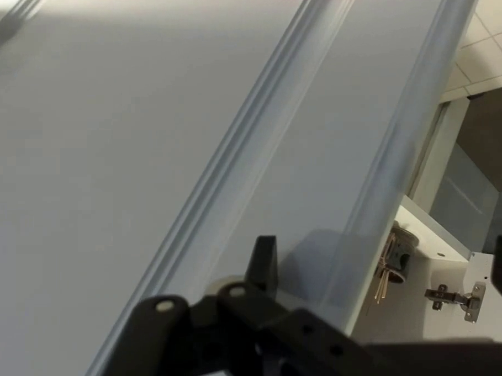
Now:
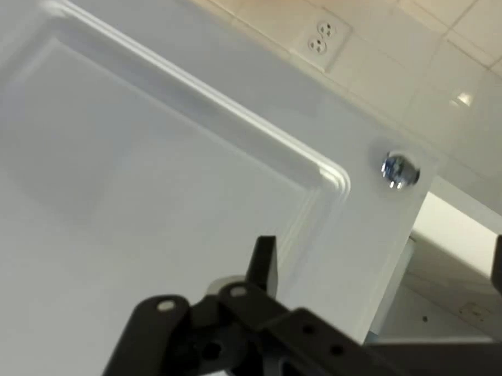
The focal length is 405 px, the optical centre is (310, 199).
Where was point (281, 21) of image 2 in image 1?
out of view
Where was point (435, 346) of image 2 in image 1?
on the gripper
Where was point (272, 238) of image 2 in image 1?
on the gripper
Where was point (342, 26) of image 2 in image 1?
out of view
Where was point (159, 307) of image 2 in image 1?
on the gripper
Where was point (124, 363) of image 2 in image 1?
on the gripper
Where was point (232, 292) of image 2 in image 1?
on the gripper
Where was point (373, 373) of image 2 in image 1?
on the gripper
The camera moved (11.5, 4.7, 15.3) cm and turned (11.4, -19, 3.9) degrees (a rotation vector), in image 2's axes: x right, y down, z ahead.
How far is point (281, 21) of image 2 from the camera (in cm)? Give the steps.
Same point in image 1: out of view, so can't triangulate
Depth: about 69.7 cm
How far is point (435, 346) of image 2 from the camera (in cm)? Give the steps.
Same point in image 1: it moves with the camera, so can't triangulate
Depth: about 9.5 cm
